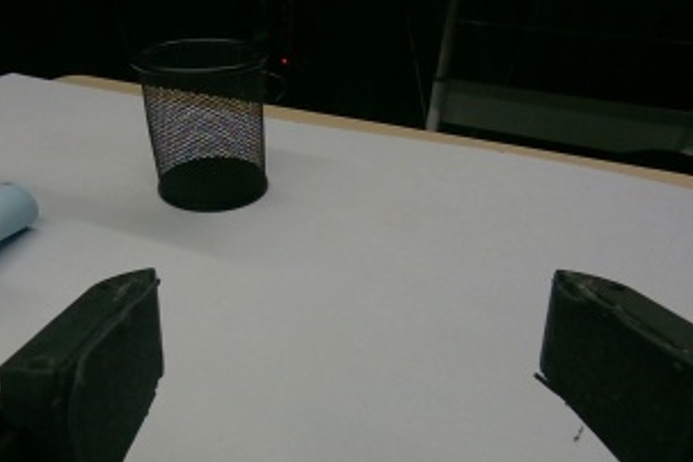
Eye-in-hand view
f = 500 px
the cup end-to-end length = 0.125 m
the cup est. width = 0.074 m
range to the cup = 0.296 m
